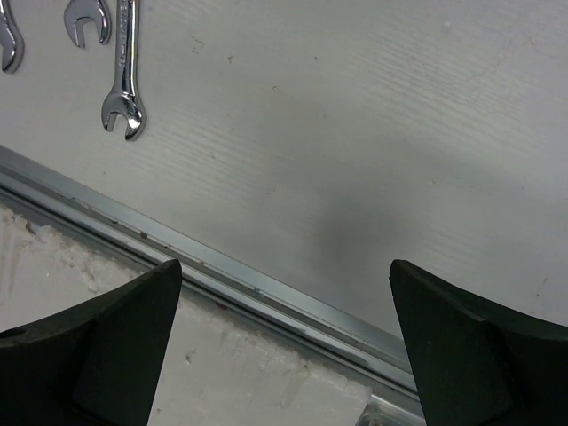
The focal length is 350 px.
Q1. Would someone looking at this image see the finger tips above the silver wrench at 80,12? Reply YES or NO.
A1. NO

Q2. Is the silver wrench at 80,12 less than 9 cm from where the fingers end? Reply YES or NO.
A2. NO

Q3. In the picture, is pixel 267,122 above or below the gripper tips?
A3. above

